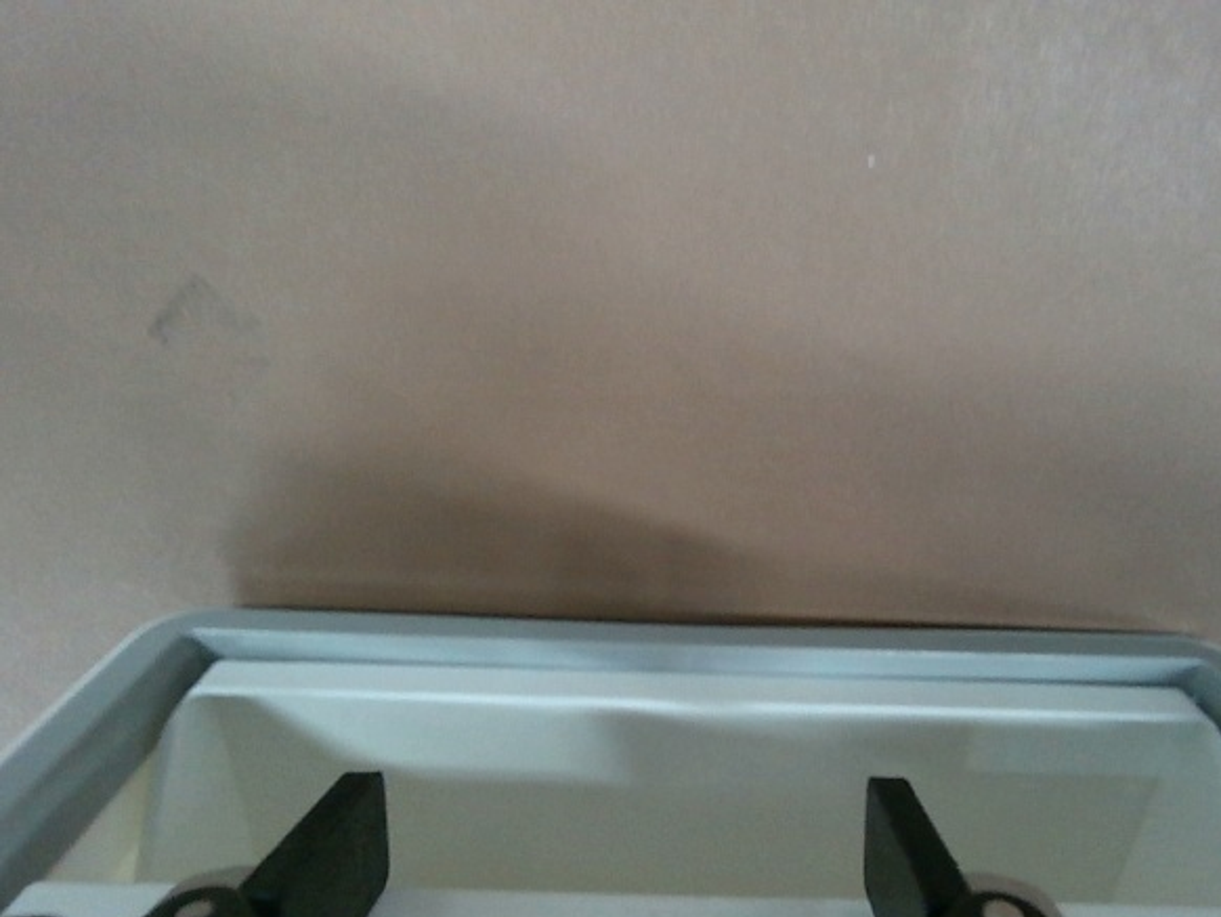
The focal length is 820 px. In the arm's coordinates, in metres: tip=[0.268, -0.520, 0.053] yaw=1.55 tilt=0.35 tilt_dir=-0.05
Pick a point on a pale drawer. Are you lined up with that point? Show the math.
Pale drawer: at (693, 735)
Spot straight below the gripper: (626, 820)
Offset right in the image ≈ 0.014 m
Offset up in the image ≈ -0.011 m, ignoring height (the point only appears above the landing spot because of the viewpoint)
Image right, in the arm's axes = (cos(yaw), sin(yaw)) = (cos(1.55), sin(1.55)) = (0.021, 1.000)
Image up, in the arm's axes = (-sin(yaw), cos(yaw)) = (-1.000, 0.021)
Move = offset right × image right + offset up × image up = 0.014 × (0.021, 1.000) + (-0.011) × (-1.000, 0.021) = (0.011, 0.014) m
Goal = tip + move = (0.268, -0.520) + (0.011, 0.014) = (0.279, -0.506) m
Distance to move = √(0.011² + 0.014²) = 0.018 m
Lined up (within 0.02 m)? 0.018 < 0.02, so yes
